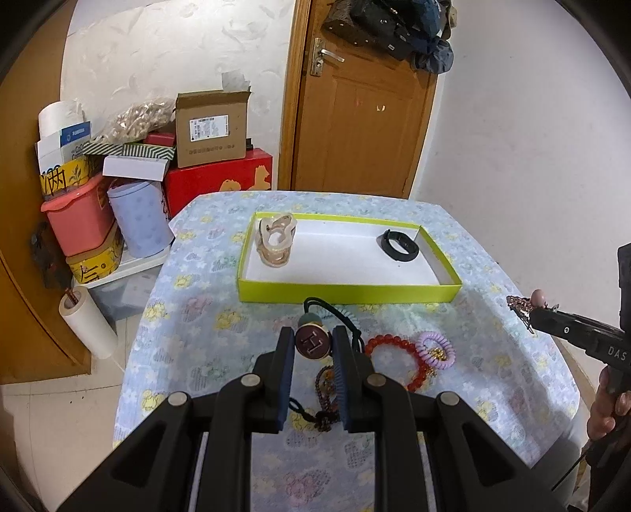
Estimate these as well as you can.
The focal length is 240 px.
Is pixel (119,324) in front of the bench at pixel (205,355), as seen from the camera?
No
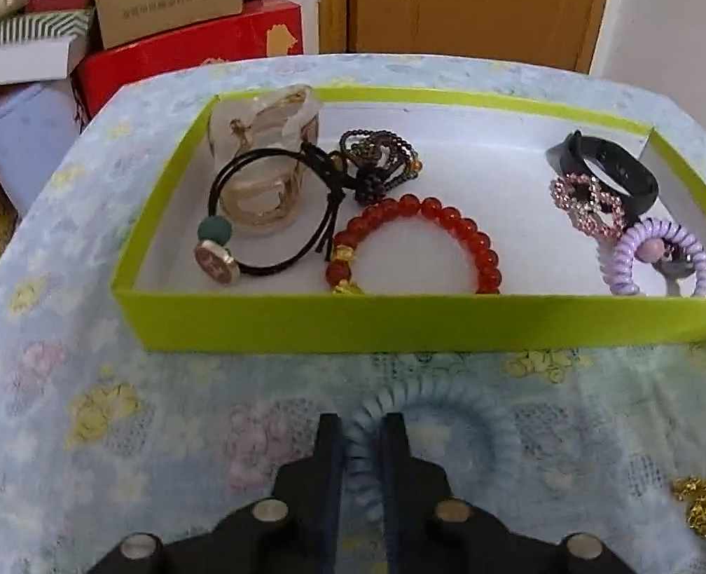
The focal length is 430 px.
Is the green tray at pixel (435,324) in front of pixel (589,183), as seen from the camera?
Yes
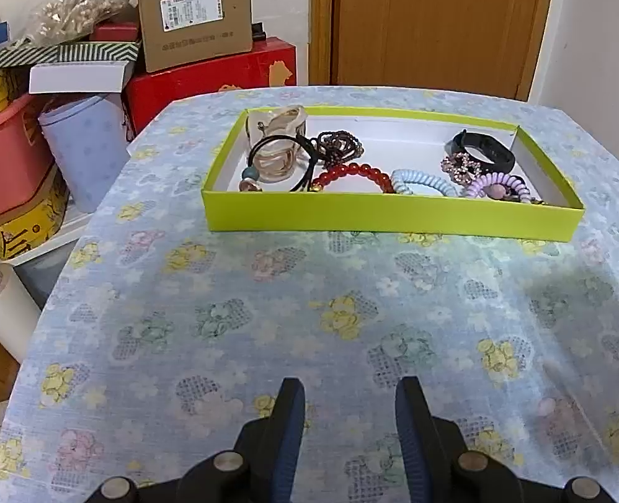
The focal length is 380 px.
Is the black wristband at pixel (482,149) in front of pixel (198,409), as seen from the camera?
No
